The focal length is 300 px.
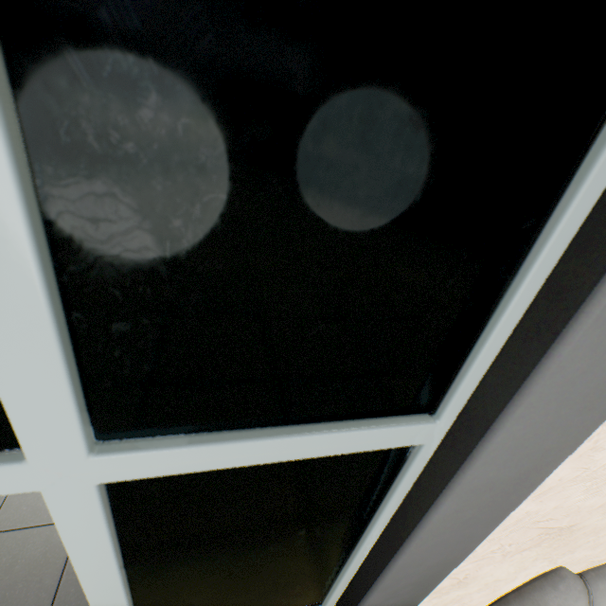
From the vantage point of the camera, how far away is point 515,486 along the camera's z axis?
2.33 ft

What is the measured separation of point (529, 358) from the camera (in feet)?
1.61

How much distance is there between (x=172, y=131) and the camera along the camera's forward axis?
0.28 meters

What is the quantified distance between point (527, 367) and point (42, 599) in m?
2.69

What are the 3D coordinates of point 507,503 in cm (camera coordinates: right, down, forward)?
(52, 50, 76)

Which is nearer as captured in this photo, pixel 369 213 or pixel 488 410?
pixel 369 213

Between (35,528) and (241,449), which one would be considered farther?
(35,528)

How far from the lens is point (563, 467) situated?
31.8 inches

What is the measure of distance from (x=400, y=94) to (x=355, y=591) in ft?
4.47

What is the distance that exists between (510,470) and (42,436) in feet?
2.78

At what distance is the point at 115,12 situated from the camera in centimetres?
24

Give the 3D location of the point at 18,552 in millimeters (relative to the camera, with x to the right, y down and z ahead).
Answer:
(-1736, 1522, 1849)

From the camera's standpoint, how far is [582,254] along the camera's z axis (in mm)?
427

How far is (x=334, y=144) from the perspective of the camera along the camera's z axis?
0.32 meters

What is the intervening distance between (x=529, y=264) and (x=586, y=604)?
5.78 ft

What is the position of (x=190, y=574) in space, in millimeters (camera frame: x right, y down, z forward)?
(-290, 702, 784)

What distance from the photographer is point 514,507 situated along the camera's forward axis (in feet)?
2.61

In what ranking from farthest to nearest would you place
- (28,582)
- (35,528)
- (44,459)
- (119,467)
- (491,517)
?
1. (35,528)
2. (28,582)
3. (491,517)
4. (119,467)
5. (44,459)

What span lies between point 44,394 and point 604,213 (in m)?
0.75

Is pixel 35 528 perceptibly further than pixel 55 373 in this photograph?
Yes

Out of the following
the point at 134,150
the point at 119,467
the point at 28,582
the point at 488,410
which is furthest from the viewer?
the point at 28,582

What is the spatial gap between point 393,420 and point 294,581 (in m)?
0.81

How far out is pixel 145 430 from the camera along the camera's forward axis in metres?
0.48
